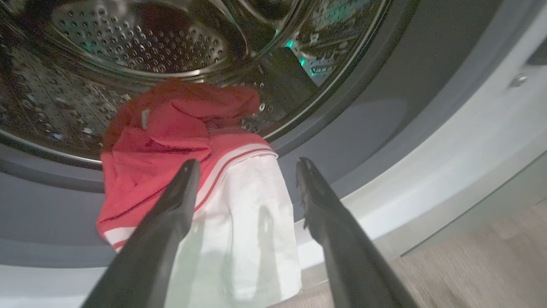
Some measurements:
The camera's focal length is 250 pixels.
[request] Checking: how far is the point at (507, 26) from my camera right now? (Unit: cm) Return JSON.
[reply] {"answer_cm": 10}
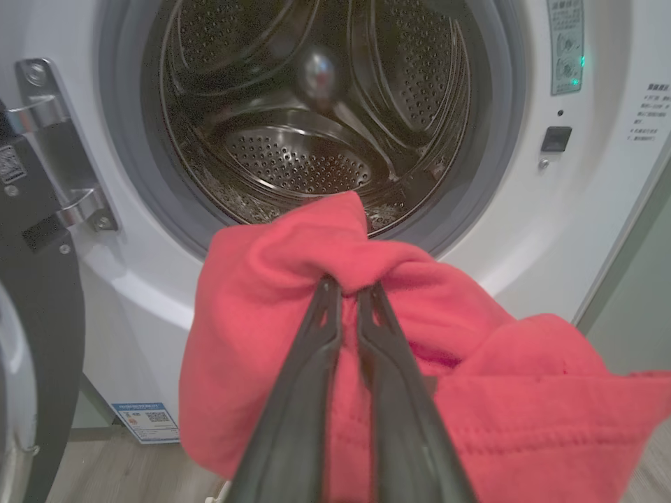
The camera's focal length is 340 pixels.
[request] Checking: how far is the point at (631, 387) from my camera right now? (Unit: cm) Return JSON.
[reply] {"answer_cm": 8}
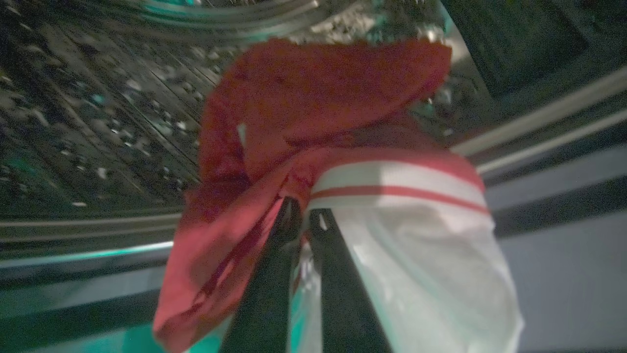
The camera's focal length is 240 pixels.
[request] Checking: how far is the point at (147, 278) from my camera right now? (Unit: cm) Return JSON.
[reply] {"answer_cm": 12}
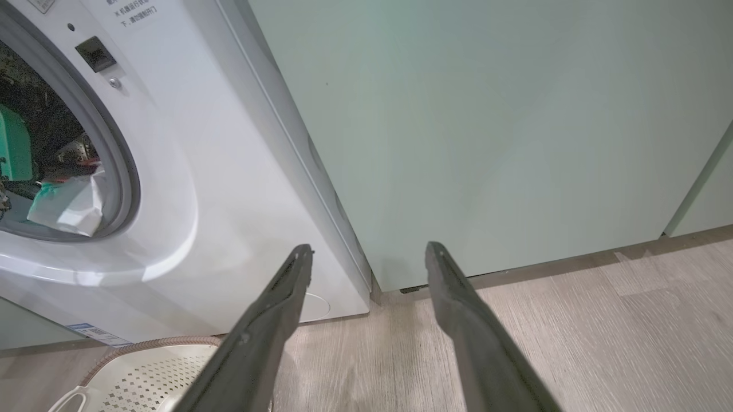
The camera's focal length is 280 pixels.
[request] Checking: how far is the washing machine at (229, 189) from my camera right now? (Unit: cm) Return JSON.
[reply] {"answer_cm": 28}
